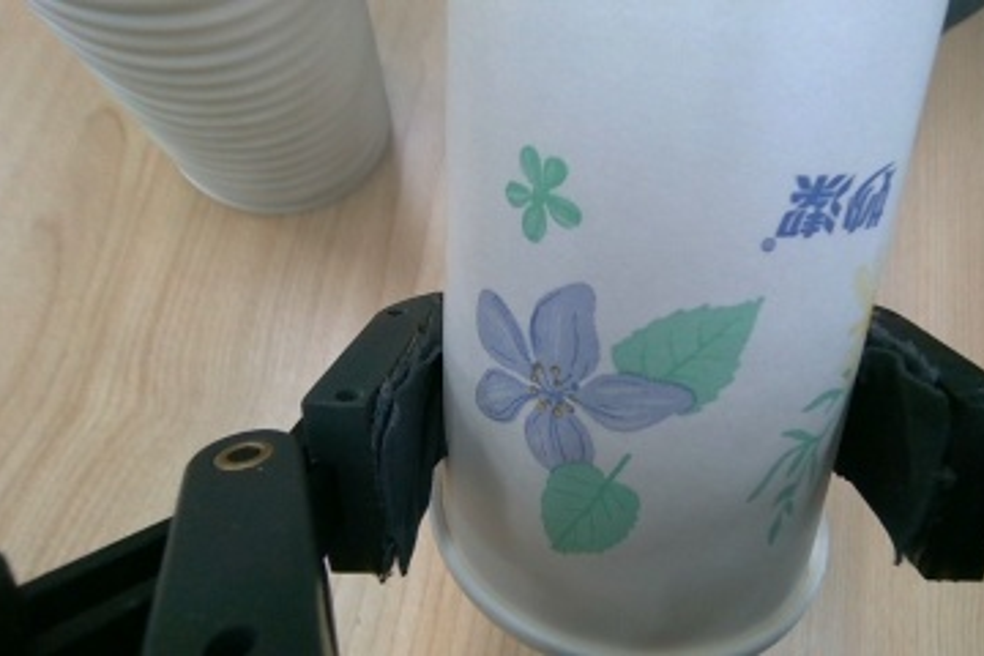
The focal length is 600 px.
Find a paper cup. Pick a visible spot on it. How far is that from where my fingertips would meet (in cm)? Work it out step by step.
Where the fingertips would meet: at (624, 338), depth ≈ 11.2 cm
Paper cup: at (681, 135), depth ≈ 5.5 cm
Ahead = object depth - fingertip depth = 5.5 - 11.2 = -5.7 cm
Right of the fingertips ≈ 0.0 cm
Down from the fingertips ≈ -2.0 cm
Distance = √(ahead² + right² + down²) = √((-5.7)² + 0.0² + (-2.0)²) = 6.0 cm
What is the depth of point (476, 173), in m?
0.07
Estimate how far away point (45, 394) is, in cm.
17.1
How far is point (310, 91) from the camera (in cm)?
15.4
